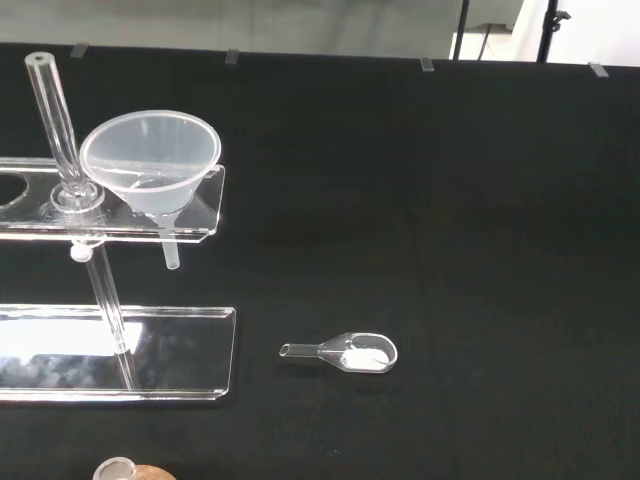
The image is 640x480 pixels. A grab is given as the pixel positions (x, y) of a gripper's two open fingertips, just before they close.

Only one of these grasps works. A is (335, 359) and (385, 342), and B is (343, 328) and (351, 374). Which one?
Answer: B

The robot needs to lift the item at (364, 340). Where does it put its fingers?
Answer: [[359, 328], [362, 375]]

